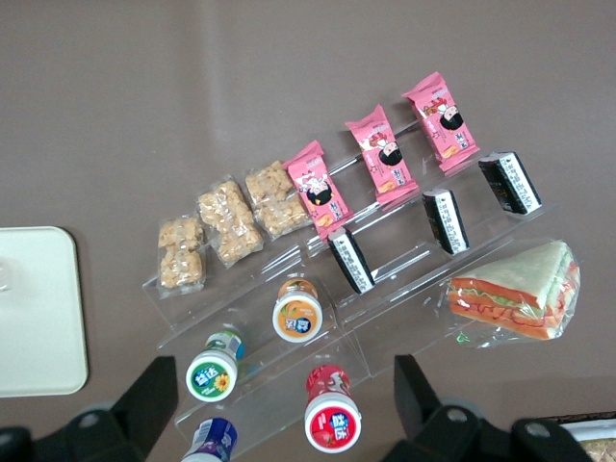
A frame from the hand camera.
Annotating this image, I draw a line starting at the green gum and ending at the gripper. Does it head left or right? Right.
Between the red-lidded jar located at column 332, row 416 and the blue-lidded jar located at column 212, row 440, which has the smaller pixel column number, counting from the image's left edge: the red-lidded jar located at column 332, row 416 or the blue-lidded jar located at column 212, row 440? The blue-lidded jar.
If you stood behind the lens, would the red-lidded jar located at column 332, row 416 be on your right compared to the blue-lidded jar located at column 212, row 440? Yes.
